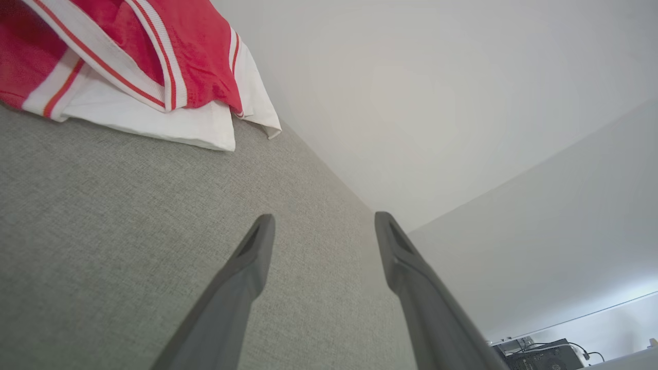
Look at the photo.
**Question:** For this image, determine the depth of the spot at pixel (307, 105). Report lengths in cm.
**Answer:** About 59.0 centimeters.

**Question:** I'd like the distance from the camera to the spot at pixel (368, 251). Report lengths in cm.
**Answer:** The spot at pixel (368, 251) sits about 36.1 centimeters away.

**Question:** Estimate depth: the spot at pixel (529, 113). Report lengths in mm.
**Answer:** The depth is 595 millimeters.

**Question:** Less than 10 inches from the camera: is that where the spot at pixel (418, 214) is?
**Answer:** no

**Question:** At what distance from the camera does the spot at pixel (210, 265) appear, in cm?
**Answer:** Close to 17.7 centimeters.

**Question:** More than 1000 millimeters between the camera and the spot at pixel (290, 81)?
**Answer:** no

